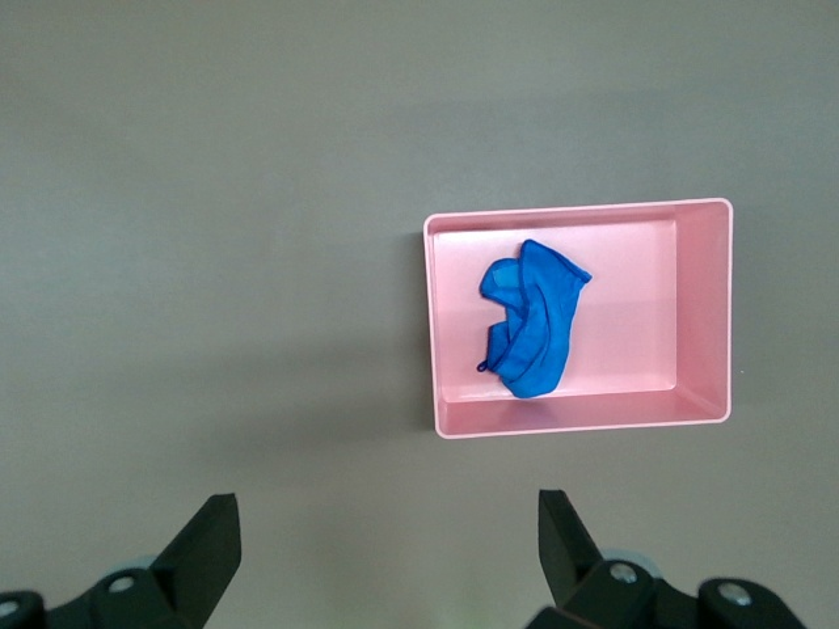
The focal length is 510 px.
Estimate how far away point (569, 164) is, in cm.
61.1
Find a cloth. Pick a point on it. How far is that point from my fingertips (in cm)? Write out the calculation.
Where the fingertips would meet: at (389, 501), depth ≈ 16.4 cm
Cloth: at (531, 328), depth ≈ 60.5 cm
Ahead = object depth - fingertip depth = 60.5 - 16.4 = 44.1 cm
Right of the fingertips ≈ 14.1 cm
Down from the fingertips ≈ -4.6 cm
Straight-line distance = √(ahead² + right² + down²) = √(44.1² + 14.1² + (-4.6)²) = 46.5 cm
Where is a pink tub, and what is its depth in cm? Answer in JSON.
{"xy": [708, 315], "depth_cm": 56.7}
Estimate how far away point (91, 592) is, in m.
0.103
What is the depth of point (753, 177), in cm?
61.0
